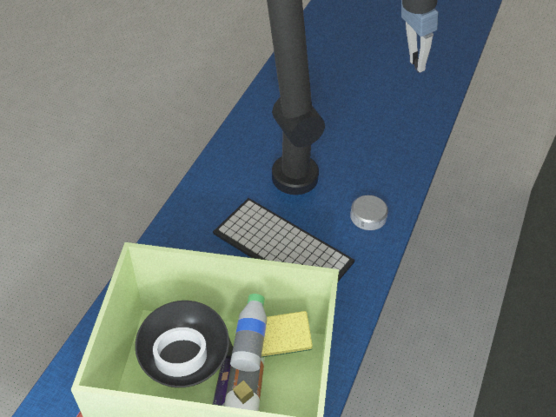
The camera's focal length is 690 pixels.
(1) Camera-wise, the surface at (224,301) or the surface at (171,234), which is closer?
A) the surface at (224,301) B) the surface at (171,234)
Solution: A
(2) The bowl at (182,347) from the surface at (234,319), distance?
A) 31 cm B) 47 cm C) 20 cm D) 13 cm
Solution: C
(3) What is the depth value of the sponge at (287,334)?
A) 74 cm B) 124 cm
Solution: B
(4) what is distance of the bottle at (249,335) to the camera
A) 119 cm B) 56 cm
Solution: A
